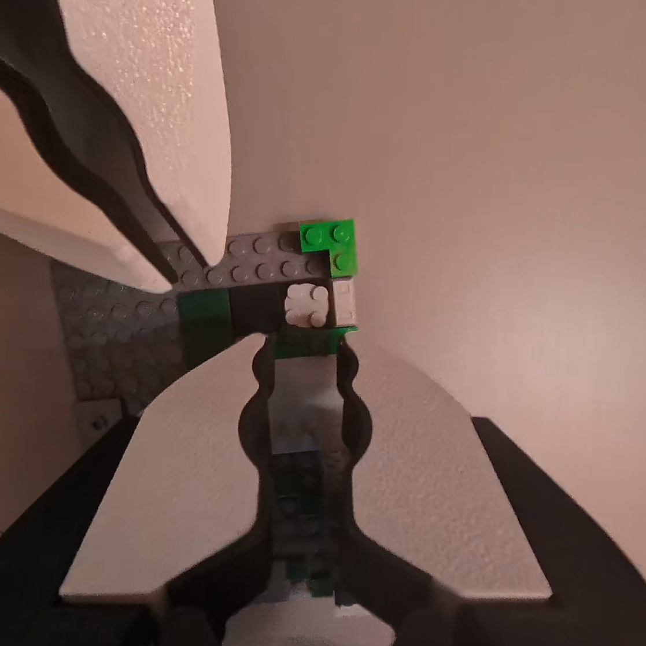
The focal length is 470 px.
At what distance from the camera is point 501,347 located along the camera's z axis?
6.34 inches

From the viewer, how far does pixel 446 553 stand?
0.216ft

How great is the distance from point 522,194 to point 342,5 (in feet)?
0.262

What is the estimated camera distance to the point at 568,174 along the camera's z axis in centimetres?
15.8

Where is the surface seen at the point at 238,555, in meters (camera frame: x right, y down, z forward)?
(-0.012, 0.035, 0.065)

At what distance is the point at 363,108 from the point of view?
154mm

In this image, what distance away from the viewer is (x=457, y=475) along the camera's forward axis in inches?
3.15

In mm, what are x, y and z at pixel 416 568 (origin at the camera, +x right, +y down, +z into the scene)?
(13, 35, 63)

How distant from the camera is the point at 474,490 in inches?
3.03

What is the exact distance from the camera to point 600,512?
16.7cm

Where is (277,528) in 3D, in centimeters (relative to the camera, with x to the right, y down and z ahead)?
(-1.6, 7.4, 15.8)

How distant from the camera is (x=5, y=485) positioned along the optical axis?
15.8cm

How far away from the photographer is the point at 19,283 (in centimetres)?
15.3

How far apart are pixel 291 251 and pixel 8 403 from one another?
0.111 metres
